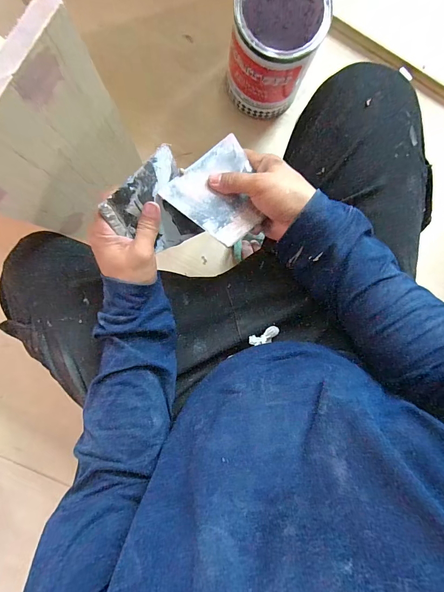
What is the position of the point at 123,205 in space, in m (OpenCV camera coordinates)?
(-0.109, -0.100, 0.359)

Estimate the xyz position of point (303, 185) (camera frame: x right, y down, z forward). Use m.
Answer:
(0.089, -0.121, 0.353)

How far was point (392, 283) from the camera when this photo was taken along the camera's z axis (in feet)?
1.213

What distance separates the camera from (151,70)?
2.392ft

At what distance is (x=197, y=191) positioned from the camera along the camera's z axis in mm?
373

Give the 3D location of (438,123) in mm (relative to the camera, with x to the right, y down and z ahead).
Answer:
(494, -393, 740)

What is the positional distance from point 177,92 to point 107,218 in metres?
0.545

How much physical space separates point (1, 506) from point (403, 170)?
3.308ft

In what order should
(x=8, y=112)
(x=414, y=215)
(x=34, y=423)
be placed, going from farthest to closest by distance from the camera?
(x=34, y=423)
(x=414, y=215)
(x=8, y=112)

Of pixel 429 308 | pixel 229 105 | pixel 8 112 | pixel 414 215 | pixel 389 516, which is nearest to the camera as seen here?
pixel 389 516

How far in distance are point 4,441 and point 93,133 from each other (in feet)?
2.396

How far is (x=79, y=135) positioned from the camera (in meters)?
0.377

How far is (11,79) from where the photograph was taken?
0.840 feet

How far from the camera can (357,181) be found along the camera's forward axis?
0.380m

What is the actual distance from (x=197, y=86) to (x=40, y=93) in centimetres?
53.8

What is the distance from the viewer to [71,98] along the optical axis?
0.331 m

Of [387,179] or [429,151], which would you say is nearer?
[387,179]

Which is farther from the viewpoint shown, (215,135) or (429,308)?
(215,135)

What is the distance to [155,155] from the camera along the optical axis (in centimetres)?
34.8

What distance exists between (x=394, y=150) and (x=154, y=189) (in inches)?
10.80

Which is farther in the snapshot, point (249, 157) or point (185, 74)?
point (185, 74)

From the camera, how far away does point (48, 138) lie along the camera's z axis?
0.333 m

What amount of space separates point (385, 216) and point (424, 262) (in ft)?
1.806
